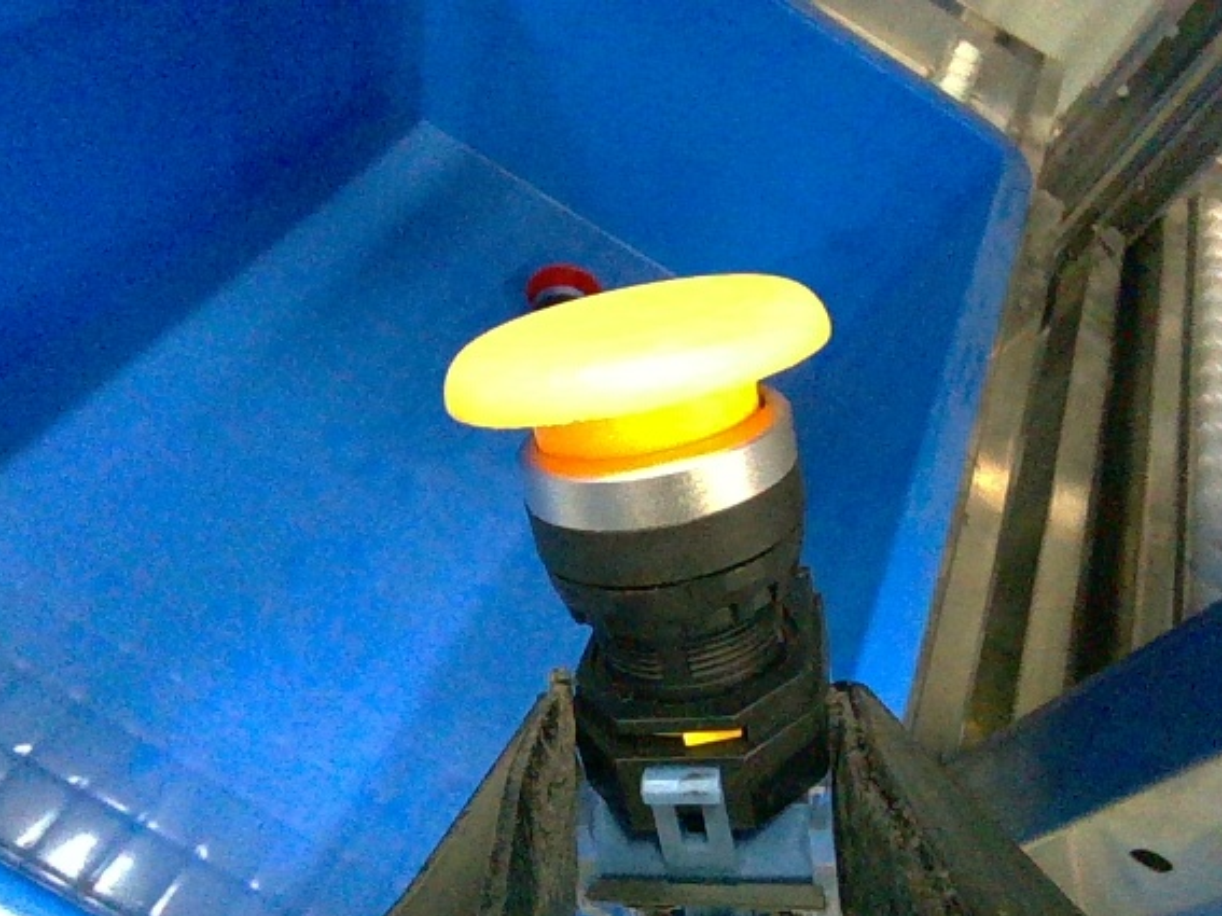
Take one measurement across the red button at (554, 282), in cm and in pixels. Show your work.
Actual size ≈ 3.9 cm
Edges: (524, 291), (592, 273)
Apparent size = √((592 - 524)² + (291 - 273)²) = 70 px
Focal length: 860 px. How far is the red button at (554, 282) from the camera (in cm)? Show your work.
Distance from the camera = focal length × actual size / apparent size = 860 × 3.9 / 70 = 47.9 cm
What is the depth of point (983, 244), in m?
0.365
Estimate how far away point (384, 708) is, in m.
0.340
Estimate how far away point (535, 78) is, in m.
0.471
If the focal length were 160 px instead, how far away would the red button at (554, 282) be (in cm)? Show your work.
Distance from the camera = focal length × actual size / apparent size = 160 × 3.9 / 70 = 8.9 cm
